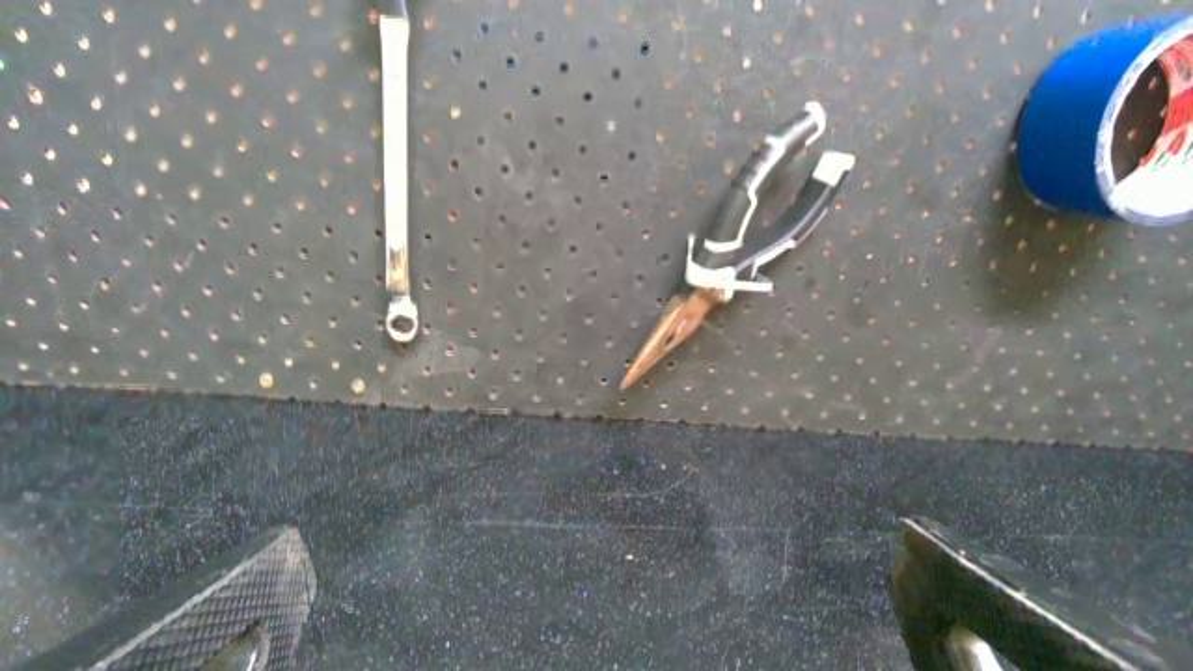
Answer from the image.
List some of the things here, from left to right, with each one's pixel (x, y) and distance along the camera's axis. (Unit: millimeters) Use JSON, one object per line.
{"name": "silver wrench", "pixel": [396, 90], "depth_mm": 292}
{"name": "needle nose pliers", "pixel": [727, 260], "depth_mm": 329}
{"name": "blue tape roll", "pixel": [1067, 136], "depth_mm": 292}

